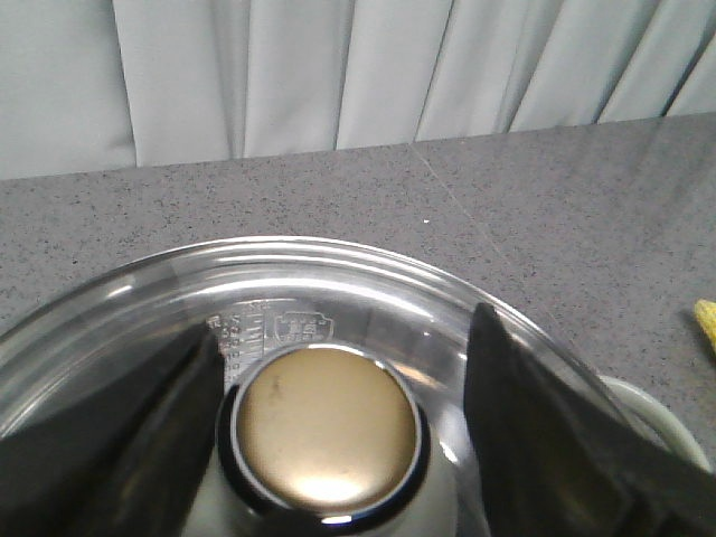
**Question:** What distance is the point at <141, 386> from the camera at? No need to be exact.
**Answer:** about 8cm

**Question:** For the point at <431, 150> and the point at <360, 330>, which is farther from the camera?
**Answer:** the point at <431, 150>

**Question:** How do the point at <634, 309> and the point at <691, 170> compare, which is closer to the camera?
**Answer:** the point at <634, 309>

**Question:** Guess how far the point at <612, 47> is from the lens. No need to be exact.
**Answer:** about 61cm

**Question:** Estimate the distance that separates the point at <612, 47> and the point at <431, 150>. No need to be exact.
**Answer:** about 24cm

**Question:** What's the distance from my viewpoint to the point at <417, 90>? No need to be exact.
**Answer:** about 55cm

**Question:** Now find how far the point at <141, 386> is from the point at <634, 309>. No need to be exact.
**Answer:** about 44cm

